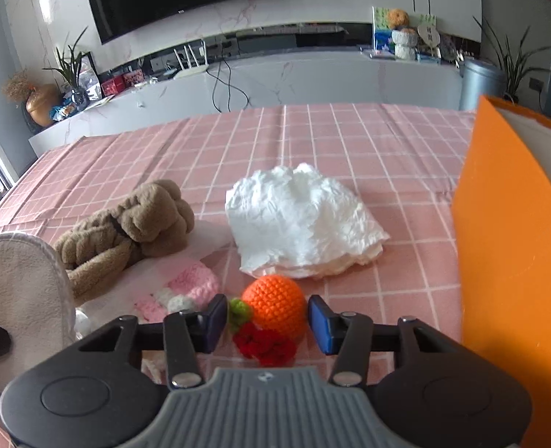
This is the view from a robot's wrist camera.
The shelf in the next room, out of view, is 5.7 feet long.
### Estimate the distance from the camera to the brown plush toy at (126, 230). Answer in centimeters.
About 17.5 cm.

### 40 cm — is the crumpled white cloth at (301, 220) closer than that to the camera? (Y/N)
Y.

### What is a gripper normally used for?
A gripper is normally used for grasping and holding objects.

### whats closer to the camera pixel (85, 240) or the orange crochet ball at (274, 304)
The orange crochet ball at (274, 304).

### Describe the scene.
A dark gripper reaches over a pinkish tiled surface toward a small round orange object with green and red parts. A crumpled white cloth and a brown plush-looking item lie nearby, with a large orange object at the right. Plants and other items sit along a grey ledge in the background.

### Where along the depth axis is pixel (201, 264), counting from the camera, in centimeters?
About 19.1 cm.

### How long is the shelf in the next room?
The shelf in the next room is 5.7 feet long.

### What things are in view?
There is a gripper, a round orange object, a white cloth, a brown plush-looking item, a pink item, a large orange object and some potted plants.

